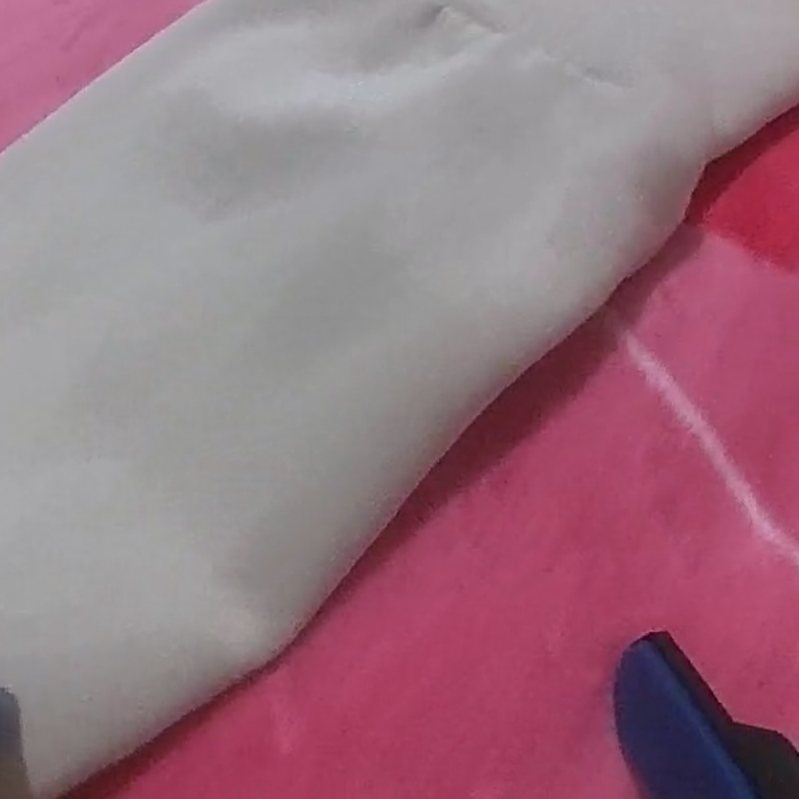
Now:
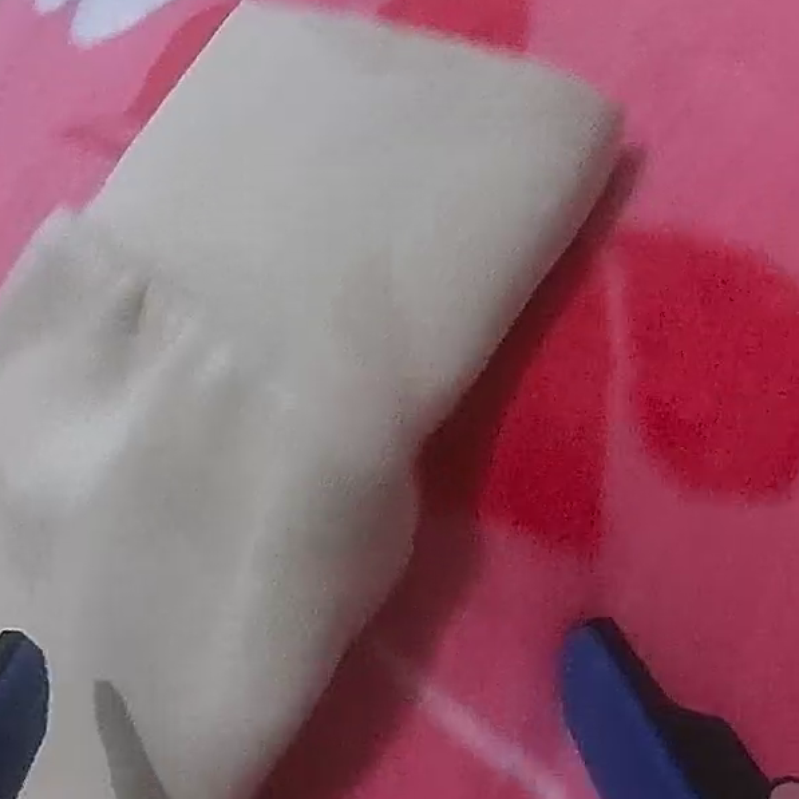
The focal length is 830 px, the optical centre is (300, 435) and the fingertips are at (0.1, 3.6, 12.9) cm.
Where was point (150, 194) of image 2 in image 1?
out of view
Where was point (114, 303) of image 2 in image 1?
[411, 4]
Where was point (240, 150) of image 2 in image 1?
out of view
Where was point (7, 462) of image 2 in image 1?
[231, 100]
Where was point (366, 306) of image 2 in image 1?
[685, 64]
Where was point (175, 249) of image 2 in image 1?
out of view
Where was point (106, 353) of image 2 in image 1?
[384, 39]
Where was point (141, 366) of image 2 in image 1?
[428, 53]
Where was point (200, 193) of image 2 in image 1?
out of view
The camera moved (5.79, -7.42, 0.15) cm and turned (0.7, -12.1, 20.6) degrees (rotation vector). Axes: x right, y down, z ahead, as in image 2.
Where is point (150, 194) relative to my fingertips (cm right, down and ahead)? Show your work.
Match in image 1: out of view, so can't triangulate
Estimated depth ≈ 15.6 cm
Right of the camera ≈ -2.9 cm
Down from the camera ≈ -4.7 cm
Offset = (right, down, depth) − fingertips = (-2.9, -4.7, 15.6) − (0.1, 3.6, 12.9) = (-3.0, -8.3, 2.7) cm
If I closed now, would that point be between the fingertips? no
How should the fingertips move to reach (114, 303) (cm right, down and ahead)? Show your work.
Match in image 1: (411, 4)
Lens distortion: too large to triangulate
Estimated depth ≈ 15.2 cm
Right of the camera = (x − centre x) × depth / focal length = (114 − 300) × 15.2 / 830 = -3.4 cm
Down from the camera = (y − centre y) × depth / focal length = (303 − 435) × 15.2 / 830 = -2.4 cm
Offset = (right, down, depth) − fingertips = (-3.4, -2.4, 15.2) − (0.1, 3.6, 12.9) = (-3.5, -6.0, 2.3) cm
If I closed now, would that point be between the fingertips? no
